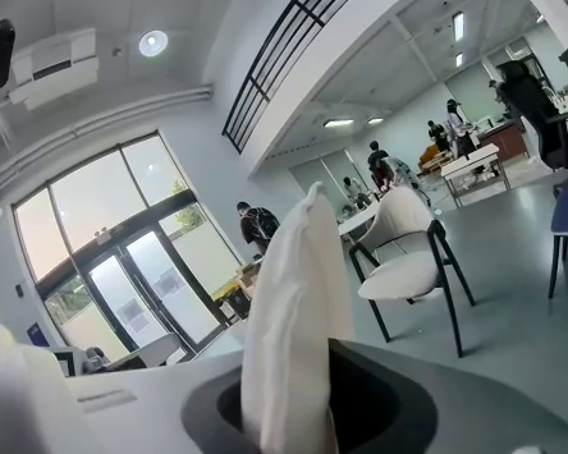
pixel (182, 224) depth (from camera) ... 3.76 m
pixel (450, 315) camera depth ... 0.58 m
pixel (343, 187) distance to camera ... 5.87 m
pixel (228, 345) observed depth ... 2.62 m
lens-to-pixel (170, 242) distance ... 3.55 m
depth at pixel (214, 284) ... 3.66 m
pixel (198, 168) camera depth ... 3.98 m
